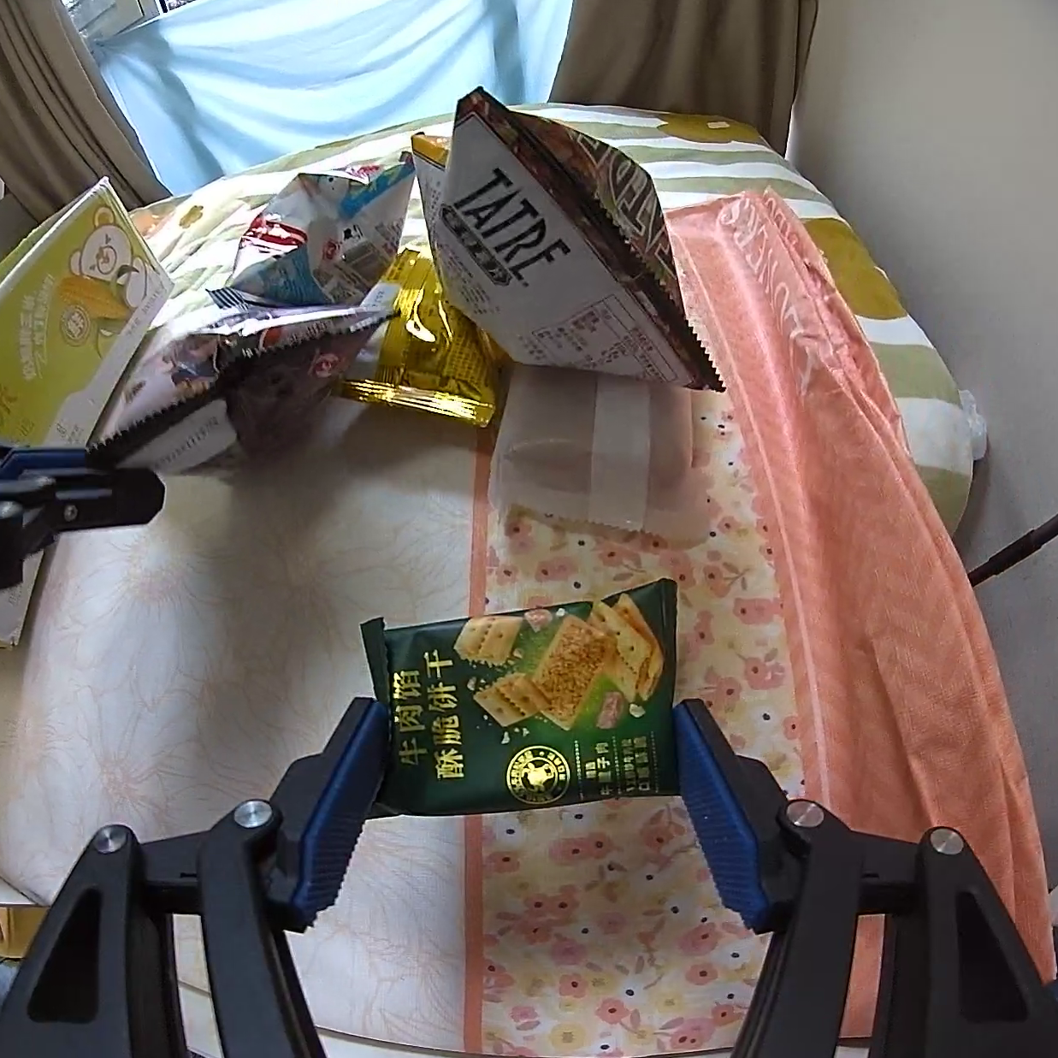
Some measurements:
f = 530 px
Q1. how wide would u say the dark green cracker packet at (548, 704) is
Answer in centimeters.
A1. 4.6 cm

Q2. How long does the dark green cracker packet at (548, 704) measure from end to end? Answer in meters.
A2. 0.066 m

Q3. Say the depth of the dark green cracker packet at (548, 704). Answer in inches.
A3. 4.6 in

